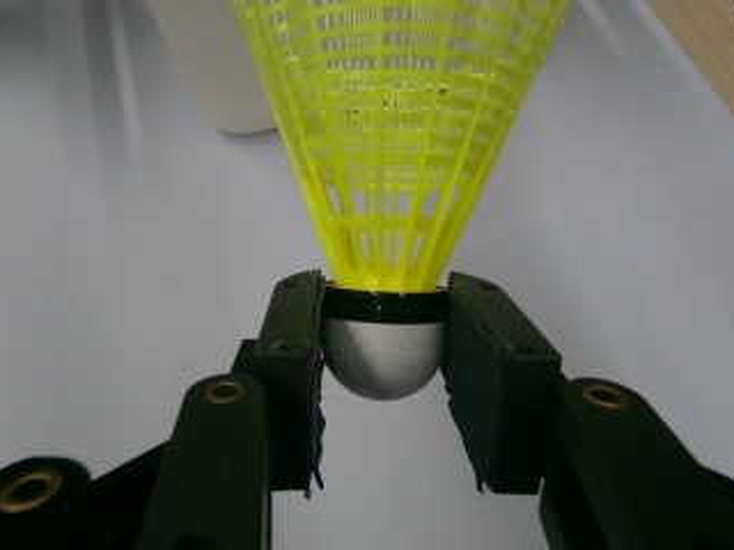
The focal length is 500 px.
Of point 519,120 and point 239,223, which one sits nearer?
point 239,223

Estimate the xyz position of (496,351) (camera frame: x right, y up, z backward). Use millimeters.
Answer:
(19, -11, -74)

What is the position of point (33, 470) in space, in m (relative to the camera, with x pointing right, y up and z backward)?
(-0.038, -0.023, -0.054)

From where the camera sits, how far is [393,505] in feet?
0.803

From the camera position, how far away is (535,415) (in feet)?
0.238

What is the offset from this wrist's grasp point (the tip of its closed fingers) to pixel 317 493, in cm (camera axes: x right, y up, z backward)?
(-2.6, -10.2, -13.3)

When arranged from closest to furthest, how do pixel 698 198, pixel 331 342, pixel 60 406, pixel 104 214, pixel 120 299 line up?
1. pixel 331 342
2. pixel 60 406
3. pixel 120 299
4. pixel 104 214
5. pixel 698 198

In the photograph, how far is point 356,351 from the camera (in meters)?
0.086

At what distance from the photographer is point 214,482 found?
5.0 cm

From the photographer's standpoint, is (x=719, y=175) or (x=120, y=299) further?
(x=719, y=175)

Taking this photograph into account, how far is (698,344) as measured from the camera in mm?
286

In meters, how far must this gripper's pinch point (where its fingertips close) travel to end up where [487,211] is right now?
0.218

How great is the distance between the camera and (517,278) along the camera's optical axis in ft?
0.972

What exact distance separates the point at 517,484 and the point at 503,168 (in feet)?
0.912

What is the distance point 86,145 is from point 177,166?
0.220ft

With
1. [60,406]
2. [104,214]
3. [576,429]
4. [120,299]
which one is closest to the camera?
[576,429]

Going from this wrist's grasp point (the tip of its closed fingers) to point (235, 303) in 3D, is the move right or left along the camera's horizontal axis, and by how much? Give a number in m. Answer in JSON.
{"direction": "left", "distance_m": 0.077}

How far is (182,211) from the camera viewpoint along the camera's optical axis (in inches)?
12.00

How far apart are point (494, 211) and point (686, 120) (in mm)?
156

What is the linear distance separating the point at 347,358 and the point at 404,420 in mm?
186

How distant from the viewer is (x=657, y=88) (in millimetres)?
358

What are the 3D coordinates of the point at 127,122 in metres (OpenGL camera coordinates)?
(-0.164, 0.105, -0.330)

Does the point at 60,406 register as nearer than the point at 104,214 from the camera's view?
Yes

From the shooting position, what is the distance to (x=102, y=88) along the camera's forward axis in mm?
340

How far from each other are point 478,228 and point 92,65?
0.970ft

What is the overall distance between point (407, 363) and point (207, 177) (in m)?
0.265

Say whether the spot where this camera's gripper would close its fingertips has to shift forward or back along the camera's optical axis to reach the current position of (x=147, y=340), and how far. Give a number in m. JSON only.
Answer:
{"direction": "forward", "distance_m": 0.160}
